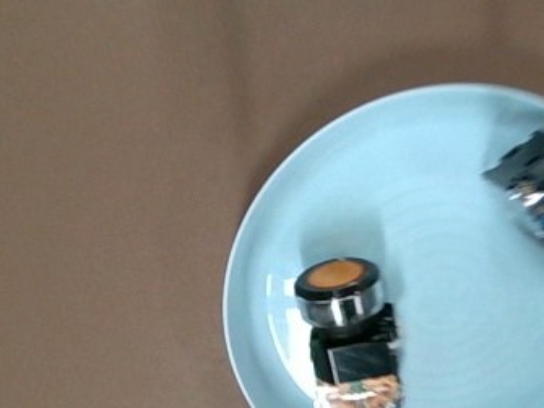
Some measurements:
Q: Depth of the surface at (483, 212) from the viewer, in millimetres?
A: That's 257 mm.
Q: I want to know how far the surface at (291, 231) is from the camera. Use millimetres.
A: Depth: 264 mm.
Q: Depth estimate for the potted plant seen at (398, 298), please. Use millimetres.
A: I don't see a potted plant.
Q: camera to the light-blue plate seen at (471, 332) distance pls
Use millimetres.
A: Maybe 271 mm.
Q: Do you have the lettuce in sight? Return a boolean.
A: false
